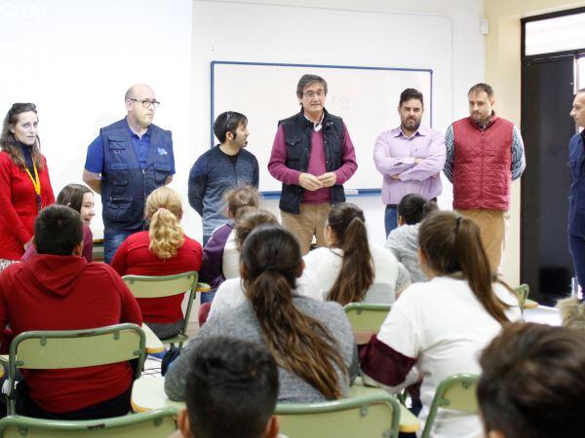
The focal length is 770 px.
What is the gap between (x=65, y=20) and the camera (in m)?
5.16

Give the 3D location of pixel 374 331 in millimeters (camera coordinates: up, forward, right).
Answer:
(-415, 2856, 304)

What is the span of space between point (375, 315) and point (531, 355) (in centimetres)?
182

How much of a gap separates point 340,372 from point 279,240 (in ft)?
1.30

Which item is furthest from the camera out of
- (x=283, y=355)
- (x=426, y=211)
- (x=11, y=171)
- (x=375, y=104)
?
(x=375, y=104)

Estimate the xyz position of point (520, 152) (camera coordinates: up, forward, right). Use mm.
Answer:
(472, 5470, 1610)

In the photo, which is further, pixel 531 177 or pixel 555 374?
pixel 531 177

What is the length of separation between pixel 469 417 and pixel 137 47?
4.04 metres

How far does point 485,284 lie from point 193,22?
4291mm

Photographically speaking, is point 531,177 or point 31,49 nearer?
point 31,49

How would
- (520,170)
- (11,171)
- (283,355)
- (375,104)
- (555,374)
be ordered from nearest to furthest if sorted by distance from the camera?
(555,374)
(283,355)
(11,171)
(520,170)
(375,104)

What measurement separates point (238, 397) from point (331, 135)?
403 cm

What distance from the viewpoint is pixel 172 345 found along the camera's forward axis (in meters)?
3.74

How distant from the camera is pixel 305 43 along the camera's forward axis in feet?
20.8

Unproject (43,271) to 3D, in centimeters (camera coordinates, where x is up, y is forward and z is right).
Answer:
(-18, 267, -86)

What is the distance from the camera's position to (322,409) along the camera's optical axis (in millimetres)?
1819

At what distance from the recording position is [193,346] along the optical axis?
1.90m

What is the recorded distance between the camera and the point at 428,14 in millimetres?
6747

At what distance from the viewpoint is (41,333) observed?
2.55m

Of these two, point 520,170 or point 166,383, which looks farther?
point 520,170

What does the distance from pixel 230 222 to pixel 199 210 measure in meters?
1.15

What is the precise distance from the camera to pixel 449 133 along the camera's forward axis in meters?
5.50

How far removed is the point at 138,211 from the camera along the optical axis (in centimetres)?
510
